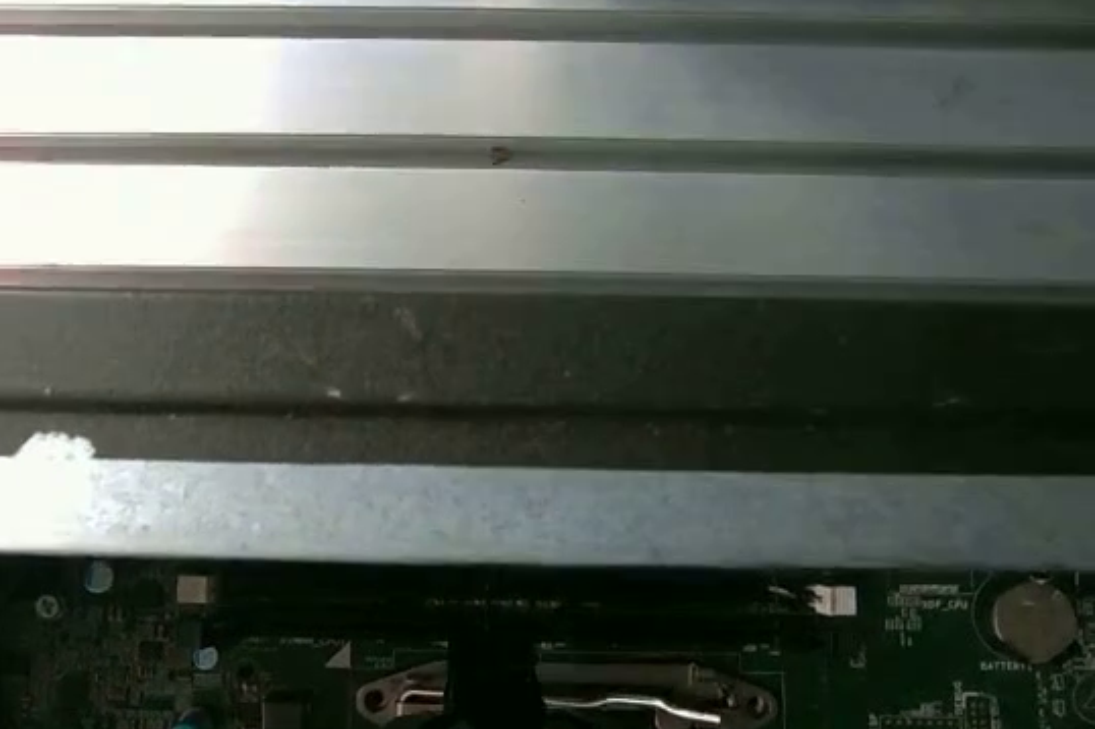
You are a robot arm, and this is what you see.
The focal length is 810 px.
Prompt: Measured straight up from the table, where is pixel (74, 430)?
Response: Its height is 16.7 centimetres.

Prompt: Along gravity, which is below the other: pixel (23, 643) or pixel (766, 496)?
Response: It's pixel (23, 643).

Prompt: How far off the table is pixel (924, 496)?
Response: Its height is 16.7 centimetres.

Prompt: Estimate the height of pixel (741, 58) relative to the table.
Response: It's 0.0 centimetres up.

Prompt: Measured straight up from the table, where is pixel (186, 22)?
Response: Its height is 0.0 centimetres.

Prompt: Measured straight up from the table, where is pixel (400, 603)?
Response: Its height is 1.7 centimetres.

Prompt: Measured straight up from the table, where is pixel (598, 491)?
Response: It's 16.7 centimetres up.

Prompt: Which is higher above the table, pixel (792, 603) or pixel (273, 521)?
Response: Pixel (273, 521) is higher.

